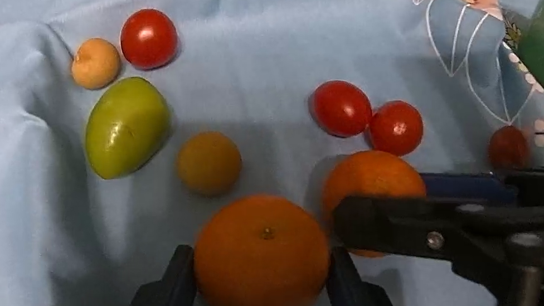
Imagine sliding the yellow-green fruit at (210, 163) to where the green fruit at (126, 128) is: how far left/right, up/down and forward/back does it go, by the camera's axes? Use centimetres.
left by 3.4 cm, up by 1.4 cm and back by 0.5 cm
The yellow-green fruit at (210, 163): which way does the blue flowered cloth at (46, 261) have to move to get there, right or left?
right
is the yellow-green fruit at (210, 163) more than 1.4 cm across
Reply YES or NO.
YES
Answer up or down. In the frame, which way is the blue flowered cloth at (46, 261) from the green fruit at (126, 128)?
down
